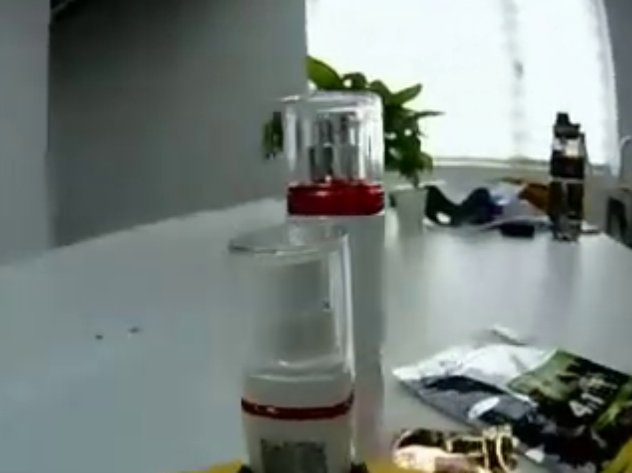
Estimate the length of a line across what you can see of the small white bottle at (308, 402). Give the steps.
Real size ≈ 2.6 cm
Edges: (242, 407), (351, 399)
Size in the image = sqrt((351 - 242)^2 + (407 - 399)^2) = 109 px
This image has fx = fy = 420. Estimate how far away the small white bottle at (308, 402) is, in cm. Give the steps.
Distance = focal length * real size / size in the image = 420 * 2.6 / 109 = 10.0 cm
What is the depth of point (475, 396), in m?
0.233
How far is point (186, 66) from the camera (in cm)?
252.9
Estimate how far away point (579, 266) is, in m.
0.514
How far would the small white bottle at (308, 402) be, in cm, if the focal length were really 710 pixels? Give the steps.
Distance = focal length * real size / size in the image = 710 * 2.6 / 109 = 16.9 cm
